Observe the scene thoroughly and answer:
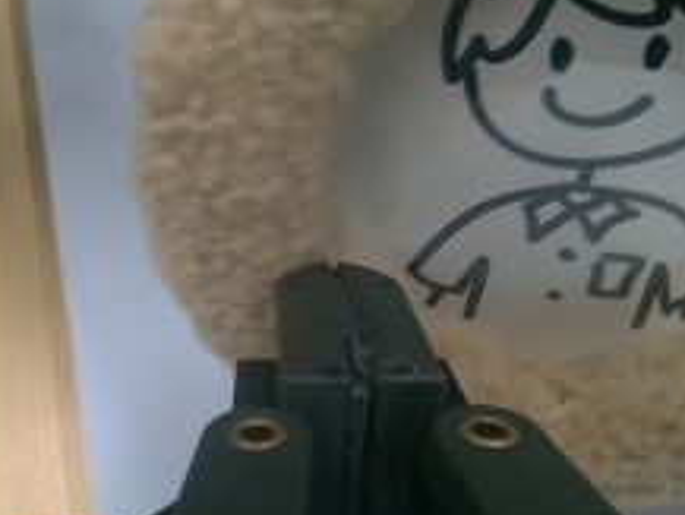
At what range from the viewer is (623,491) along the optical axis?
0.125m

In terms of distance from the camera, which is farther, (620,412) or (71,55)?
(71,55)

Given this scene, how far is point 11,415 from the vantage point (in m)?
0.157

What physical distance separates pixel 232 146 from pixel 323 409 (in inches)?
1.50

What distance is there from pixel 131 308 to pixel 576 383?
3.74 inches

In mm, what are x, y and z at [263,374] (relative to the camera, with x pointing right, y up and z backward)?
(-11, -16, -91)

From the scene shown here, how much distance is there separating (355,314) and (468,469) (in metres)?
0.033

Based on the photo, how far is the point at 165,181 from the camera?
96 millimetres

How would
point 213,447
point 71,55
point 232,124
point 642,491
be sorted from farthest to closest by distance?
point 71,55
point 642,491
point 232,124
point 213,447

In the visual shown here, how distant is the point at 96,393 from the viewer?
0.463 ft

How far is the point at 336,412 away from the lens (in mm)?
80

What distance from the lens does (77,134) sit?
0.179m

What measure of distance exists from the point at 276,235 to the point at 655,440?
7.7cm

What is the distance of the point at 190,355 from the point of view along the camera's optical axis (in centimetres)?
14.7

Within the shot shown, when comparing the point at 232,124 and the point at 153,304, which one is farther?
the point at 153,304

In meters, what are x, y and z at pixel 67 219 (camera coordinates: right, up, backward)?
(-0.068, 0.009, -0.164)

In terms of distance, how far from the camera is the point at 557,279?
15.7 centimetres

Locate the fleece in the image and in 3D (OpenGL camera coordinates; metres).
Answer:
[238,137], at (-0.014, 0.016, -0.093)
